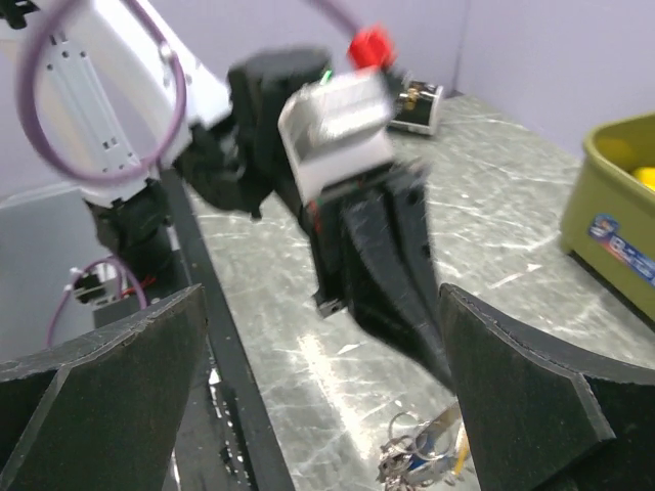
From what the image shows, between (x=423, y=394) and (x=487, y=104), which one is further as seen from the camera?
(x=487, y=104)

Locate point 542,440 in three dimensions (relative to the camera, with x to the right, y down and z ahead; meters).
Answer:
(0.039, 0.037, 0.075)

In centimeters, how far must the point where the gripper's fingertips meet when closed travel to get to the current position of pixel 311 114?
8.0

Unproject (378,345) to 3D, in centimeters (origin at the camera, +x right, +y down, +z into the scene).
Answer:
(5.3, 12.5, 49.5)

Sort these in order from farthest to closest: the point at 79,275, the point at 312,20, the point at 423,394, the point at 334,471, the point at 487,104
the point at 487,104 > the point at 312,20 > the point at 79,275 > the point at 423,394 > the point at 334,471

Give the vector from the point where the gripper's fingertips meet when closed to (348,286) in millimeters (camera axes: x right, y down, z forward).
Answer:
(14, 8, 99)

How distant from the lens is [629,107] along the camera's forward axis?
0.67m

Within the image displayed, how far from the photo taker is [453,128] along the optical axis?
87.0 centimetres

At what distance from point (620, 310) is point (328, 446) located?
41.9 cm

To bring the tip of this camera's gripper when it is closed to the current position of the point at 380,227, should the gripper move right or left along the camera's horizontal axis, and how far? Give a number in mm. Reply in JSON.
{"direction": "right", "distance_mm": 29}

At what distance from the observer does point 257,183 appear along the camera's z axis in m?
0.32

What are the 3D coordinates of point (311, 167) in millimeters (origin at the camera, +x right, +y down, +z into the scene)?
(-12, -40, 209)

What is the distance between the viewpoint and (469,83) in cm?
97.8

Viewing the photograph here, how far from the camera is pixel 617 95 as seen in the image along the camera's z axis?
2.238ft

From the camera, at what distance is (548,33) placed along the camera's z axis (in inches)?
29.69

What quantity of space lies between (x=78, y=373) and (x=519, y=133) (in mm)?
929

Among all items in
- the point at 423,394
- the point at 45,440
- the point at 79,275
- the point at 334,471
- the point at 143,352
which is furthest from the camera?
the point at 79,275

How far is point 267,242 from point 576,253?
0.45 meters

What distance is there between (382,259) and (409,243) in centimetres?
1.8

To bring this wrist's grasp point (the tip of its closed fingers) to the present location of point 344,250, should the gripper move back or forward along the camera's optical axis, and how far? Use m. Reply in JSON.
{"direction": "forward", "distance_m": 0.080}

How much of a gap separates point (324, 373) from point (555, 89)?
70.7cm

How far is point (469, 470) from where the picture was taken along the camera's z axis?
1.289 feet

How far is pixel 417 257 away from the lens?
22.3cm

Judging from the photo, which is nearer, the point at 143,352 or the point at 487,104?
the point at 143,352

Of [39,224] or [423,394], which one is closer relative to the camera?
[423,394]

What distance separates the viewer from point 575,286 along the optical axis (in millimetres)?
554

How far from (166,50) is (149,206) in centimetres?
24.4
